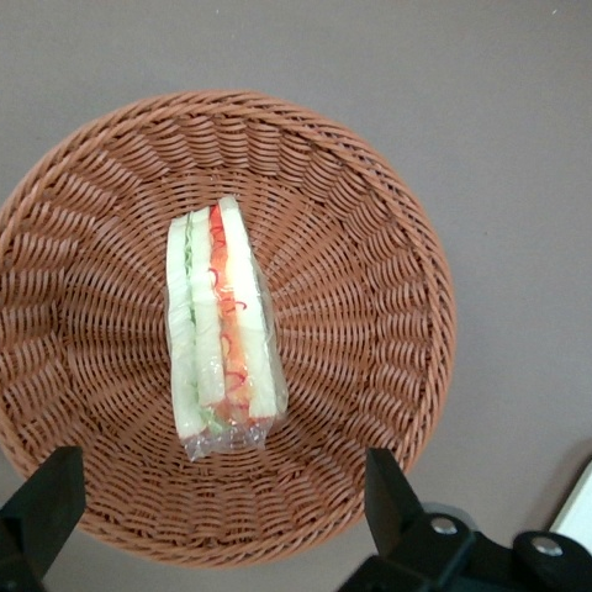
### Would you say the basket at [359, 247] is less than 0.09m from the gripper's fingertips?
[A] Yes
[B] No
B

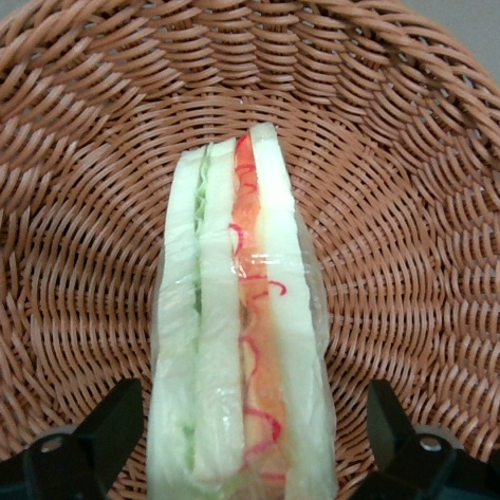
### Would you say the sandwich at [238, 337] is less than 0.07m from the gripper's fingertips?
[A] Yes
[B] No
A

